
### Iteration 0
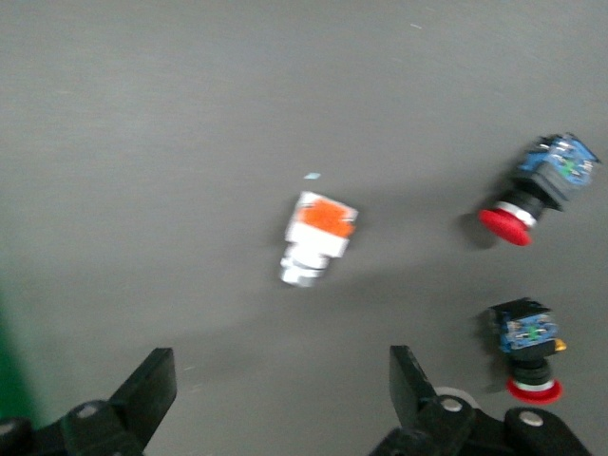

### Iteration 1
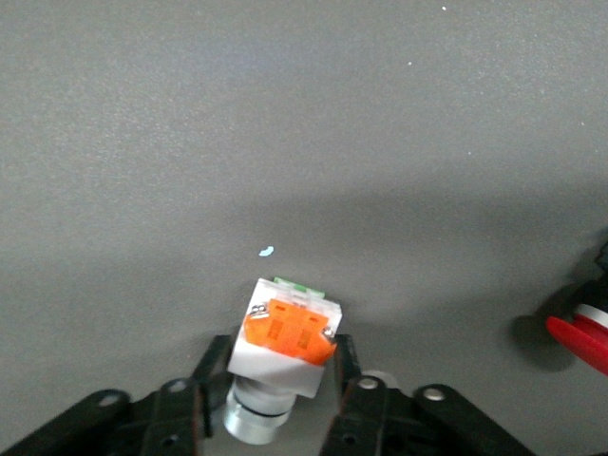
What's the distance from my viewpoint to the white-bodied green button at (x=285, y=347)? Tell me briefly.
The depth is 145 millimetres.

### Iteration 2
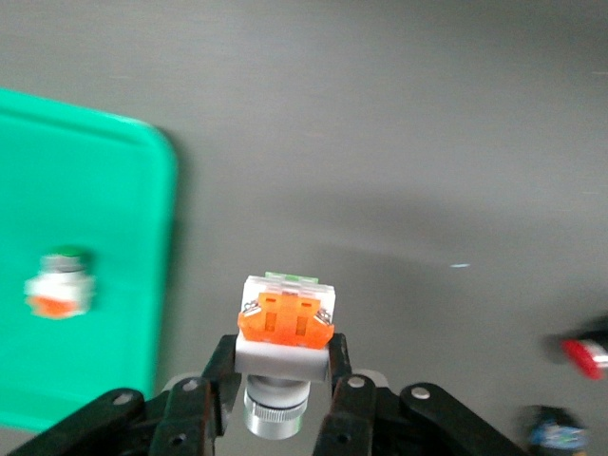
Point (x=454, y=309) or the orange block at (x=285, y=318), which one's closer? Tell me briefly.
The orange block at (x=285, y=318).
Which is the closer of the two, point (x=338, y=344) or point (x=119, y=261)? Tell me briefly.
Point (x=338, y=344) is closer.
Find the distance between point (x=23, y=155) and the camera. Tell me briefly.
The camera is 322 millimetres from point (x=23, y=155).
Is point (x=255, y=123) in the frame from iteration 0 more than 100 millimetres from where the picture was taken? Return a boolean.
true
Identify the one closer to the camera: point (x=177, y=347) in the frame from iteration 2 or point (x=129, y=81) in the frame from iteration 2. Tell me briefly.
Should be point (x=129, y=81) in the frame from iteration 2.

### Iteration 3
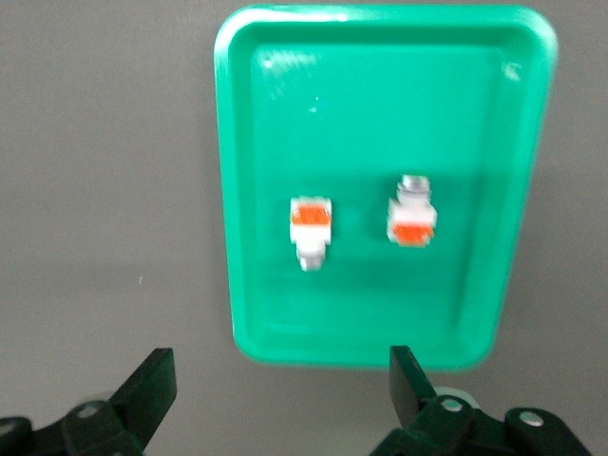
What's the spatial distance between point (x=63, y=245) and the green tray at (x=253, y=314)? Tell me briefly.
214 millimetres or so.
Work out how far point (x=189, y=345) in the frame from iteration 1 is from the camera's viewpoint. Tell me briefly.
It's roughly 173 millimetres from the lens.
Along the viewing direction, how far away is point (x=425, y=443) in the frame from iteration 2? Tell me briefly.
Point (x=425, y=443) in the frame from iteration 2 sits about 102 millimetres away.
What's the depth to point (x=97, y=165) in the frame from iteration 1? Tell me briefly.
158 millimetres.
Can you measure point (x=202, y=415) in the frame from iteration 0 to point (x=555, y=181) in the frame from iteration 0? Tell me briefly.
That's roughly 329 millimetres.
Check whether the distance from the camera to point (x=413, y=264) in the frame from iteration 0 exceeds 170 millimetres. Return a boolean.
true
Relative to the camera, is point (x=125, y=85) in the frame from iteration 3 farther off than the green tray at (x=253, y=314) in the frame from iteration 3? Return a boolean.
false
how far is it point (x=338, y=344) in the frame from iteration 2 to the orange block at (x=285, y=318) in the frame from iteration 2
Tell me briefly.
Close to 24 millimetres.
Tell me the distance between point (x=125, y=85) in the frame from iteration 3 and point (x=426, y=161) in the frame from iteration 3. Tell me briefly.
Close to 279 millimetres.
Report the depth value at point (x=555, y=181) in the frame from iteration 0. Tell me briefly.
Maybe 254 millimetres.
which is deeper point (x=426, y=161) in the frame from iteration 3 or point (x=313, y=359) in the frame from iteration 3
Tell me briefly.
Looks like point (x=313, y=359) in the frame from iteration 3.
